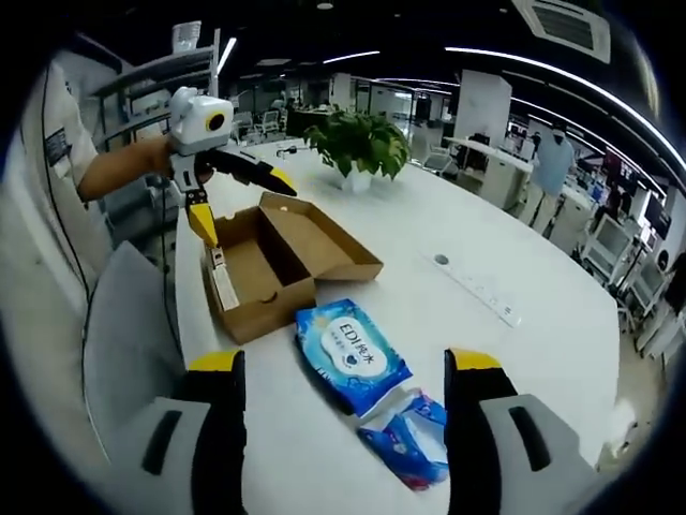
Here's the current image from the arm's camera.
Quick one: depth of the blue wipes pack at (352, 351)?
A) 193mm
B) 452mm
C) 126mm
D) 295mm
D) 295mm
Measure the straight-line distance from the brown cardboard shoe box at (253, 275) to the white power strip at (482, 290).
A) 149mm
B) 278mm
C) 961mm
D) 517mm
D) 517mm
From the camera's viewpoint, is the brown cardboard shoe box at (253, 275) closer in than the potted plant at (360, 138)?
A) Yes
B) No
A) Yes
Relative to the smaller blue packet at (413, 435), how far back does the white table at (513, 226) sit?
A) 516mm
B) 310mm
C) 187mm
A) 516mm
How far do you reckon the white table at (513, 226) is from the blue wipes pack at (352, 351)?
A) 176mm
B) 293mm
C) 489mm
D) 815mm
D) 815mm
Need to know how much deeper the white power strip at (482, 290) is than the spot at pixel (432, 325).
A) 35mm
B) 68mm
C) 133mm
B) 68mm
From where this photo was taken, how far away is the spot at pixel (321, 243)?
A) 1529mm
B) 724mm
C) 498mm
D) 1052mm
C) 498mm
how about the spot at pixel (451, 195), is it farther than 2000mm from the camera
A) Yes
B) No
B) No
